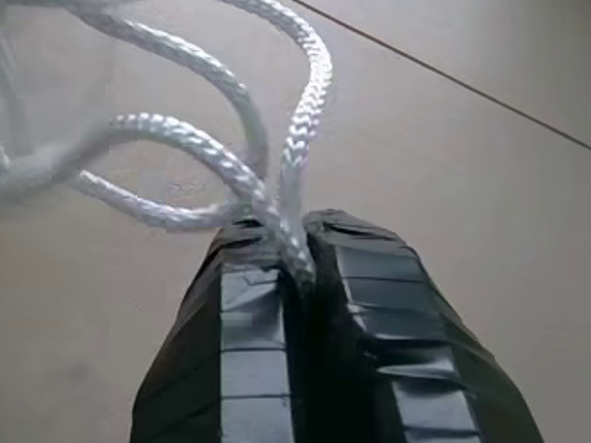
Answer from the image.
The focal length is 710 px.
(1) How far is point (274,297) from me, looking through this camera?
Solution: 7.0 cm
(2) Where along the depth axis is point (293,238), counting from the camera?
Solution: 7.9 cm
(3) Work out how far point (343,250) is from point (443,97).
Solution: 12.6 cm
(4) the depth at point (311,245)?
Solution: 8.1 cm
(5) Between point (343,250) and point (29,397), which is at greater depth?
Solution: Point (29,397)
